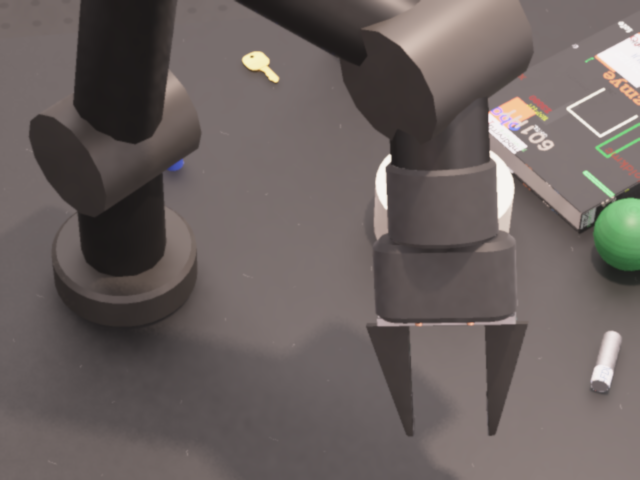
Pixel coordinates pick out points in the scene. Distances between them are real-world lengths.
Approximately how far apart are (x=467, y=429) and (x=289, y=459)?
13.5 centimetres

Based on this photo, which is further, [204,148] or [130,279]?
[204,148]

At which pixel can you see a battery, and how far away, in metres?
(606, 361), 1.590 metres

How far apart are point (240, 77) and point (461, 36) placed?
51.8 centimetres

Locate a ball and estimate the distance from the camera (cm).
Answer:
(619, 234), 163.4 cm

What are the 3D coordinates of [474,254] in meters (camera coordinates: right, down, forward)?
(0.100, 0.009, 1.366)

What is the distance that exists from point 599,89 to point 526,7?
143 millimetres

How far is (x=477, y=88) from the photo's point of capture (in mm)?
1339

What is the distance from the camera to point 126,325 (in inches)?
63.71

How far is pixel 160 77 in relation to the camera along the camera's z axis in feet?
4.808

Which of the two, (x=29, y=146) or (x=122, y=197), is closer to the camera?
(x=122, y=197)

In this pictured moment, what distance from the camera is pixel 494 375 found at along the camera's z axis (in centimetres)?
140.6

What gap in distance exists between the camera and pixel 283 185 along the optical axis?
173.1 cm

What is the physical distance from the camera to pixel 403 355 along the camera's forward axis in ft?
4.629

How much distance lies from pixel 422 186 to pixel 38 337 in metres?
0.402

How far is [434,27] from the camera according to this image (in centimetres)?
132.2

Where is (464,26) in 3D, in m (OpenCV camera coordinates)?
(0.091, -0.135, 1.329)

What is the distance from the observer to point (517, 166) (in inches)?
68.33

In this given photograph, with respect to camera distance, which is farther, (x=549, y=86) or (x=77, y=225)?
(x=549, y=86)
